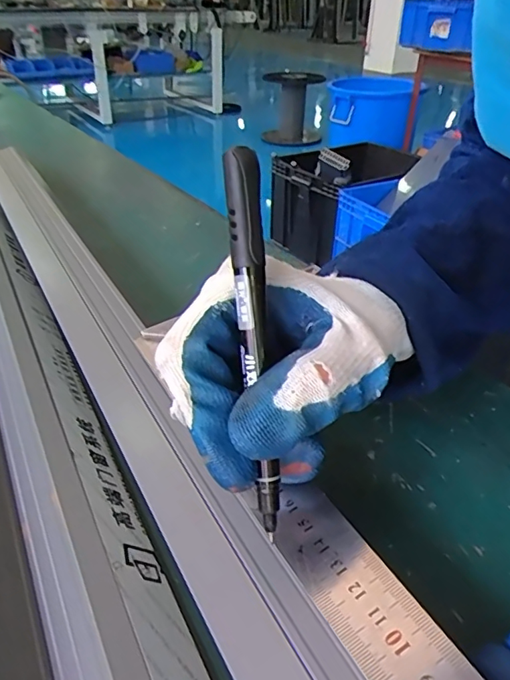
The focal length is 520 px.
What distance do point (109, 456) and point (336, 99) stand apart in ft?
9.02

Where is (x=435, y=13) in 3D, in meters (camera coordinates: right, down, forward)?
(0.756, -1.367, 2.168)

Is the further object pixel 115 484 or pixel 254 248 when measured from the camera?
pixel 115 484

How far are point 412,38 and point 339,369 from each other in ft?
8.36

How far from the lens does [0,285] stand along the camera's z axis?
1.078ft

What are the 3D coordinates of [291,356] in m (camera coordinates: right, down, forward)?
(0.012, 0.005, 0.173)

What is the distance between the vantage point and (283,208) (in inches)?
87.54

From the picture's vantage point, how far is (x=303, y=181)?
2.13 metres

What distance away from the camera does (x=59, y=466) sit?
0.24 metres

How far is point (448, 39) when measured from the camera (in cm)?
206.3

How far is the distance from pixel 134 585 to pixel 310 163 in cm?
208.5

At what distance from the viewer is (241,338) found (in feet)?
0.58

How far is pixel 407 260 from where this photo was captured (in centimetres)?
23.7

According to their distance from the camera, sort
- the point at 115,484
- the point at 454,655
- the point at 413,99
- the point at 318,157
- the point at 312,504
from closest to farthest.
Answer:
the point at 454,655, the point at 312,504, the point at 115,484, the point at 318,157, the point at 413,99

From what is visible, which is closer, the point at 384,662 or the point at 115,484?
the point at 384,662

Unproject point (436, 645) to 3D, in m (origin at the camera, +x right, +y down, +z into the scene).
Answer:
(0.056, 0.095, 0.160)

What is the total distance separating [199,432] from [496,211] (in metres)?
0.22

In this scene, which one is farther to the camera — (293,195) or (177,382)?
(293,195)

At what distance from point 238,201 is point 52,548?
0.517 feet

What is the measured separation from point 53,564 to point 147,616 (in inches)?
1.89

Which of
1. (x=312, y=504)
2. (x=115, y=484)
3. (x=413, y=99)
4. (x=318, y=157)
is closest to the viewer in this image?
(x=312, y=504)

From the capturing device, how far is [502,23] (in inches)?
9.72

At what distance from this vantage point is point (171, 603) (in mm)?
204
